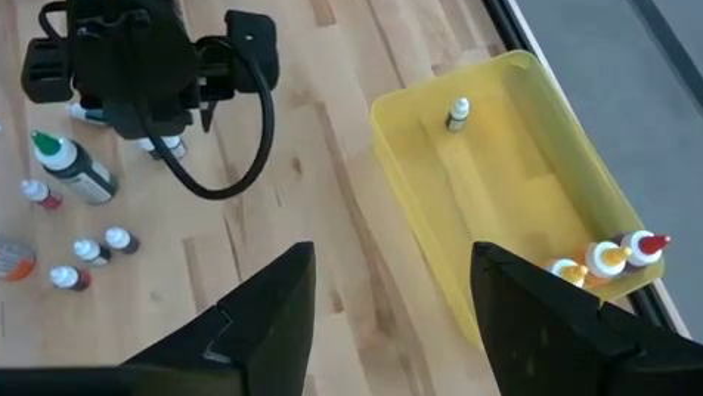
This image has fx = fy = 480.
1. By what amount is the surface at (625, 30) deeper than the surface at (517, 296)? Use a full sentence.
The surface at (625, 30) is more remote from the camera than the surface at (517, 296) by 157.6 centimetres.
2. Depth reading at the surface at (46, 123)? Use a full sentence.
The camera is separated from the surface at (46, 123) by 50.3 centimetres.
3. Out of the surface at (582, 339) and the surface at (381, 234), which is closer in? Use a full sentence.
Of the surface at (381, 234) and the surface at (582, 339), the one nearer the lens is the surface at (582, 339).
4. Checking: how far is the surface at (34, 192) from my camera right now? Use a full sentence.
By my estimate, the surface at (34, 192) is 44.0 centimetres from the camera.
